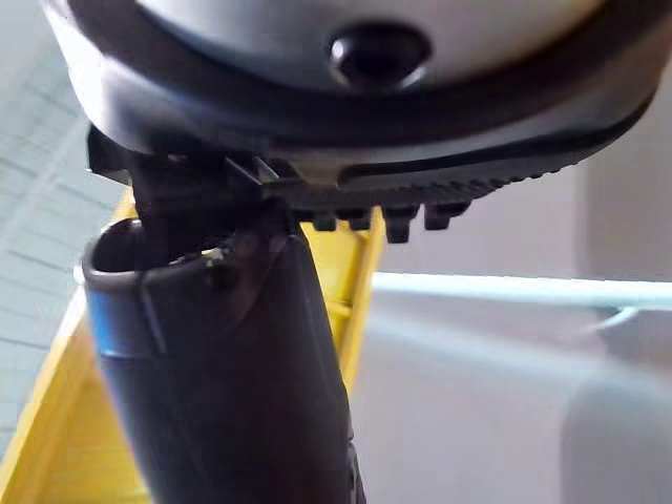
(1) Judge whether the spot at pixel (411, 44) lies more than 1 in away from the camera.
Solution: Yes
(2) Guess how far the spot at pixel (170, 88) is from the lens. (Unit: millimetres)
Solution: 49 mm
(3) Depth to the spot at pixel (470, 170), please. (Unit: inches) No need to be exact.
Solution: 3 in
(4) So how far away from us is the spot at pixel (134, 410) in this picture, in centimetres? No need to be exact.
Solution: 6 cm
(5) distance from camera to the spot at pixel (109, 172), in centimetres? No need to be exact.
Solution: 8 cm
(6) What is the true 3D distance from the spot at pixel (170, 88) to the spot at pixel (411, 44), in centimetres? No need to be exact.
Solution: 4 cm
